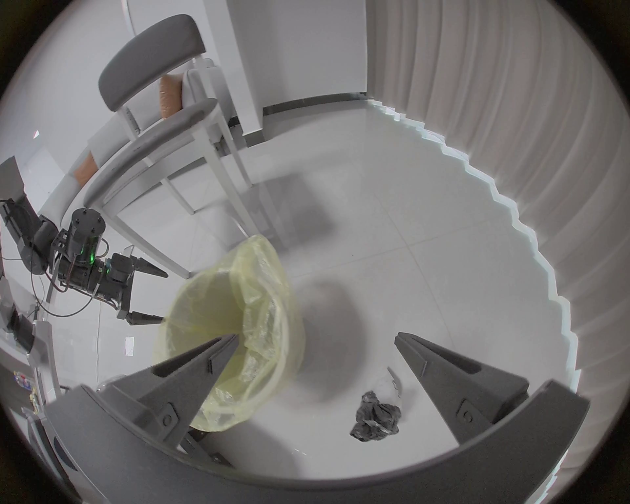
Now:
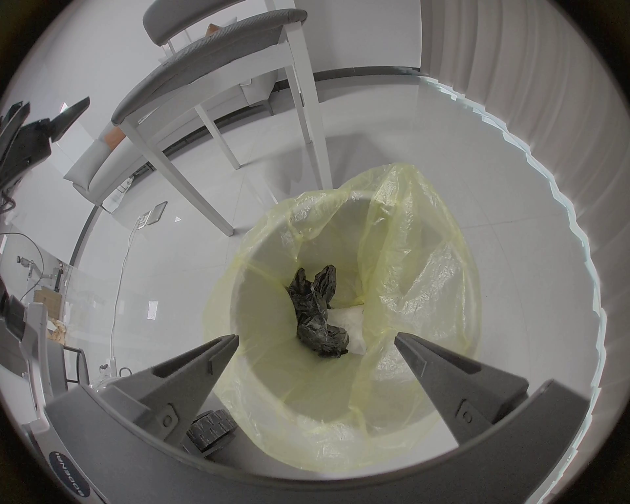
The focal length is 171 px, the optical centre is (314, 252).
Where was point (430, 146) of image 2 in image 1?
[357, 178]
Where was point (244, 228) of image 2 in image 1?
[198, 270]
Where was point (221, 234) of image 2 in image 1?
[179, 278]
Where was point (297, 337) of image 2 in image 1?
hidden
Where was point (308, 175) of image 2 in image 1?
[247, 220]
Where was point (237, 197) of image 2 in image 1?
[192, 242]
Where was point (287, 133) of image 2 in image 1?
[235, 176]
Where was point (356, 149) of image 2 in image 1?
[289, 190]
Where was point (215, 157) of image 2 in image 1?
[174, 200]
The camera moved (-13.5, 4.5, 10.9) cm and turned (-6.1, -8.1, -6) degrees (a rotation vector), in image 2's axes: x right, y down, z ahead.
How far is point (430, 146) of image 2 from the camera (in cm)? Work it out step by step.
Same point in image 1: (357, 178)
Lens distortion: too large to triangulate
Estimated depth ≈ 52.6 cm
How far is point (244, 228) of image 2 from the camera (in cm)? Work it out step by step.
Same point in image 1: (198, 270)
Lens distortion: too large to triangulate
Estimated depth ≈ 51.6 cm
